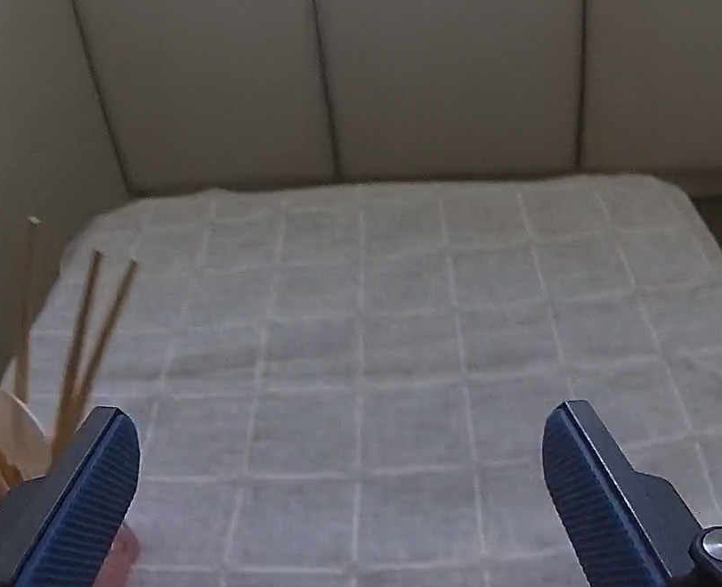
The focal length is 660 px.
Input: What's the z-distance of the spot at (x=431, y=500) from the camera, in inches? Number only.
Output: 14.3
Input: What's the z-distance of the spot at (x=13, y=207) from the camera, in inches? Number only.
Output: 31.7
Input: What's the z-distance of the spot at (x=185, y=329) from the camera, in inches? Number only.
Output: 19.5
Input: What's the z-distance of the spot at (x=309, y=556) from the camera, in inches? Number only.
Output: 13.4
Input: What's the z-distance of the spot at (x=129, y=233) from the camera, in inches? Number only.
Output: 23.8
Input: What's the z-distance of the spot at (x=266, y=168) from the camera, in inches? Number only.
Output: 42.0
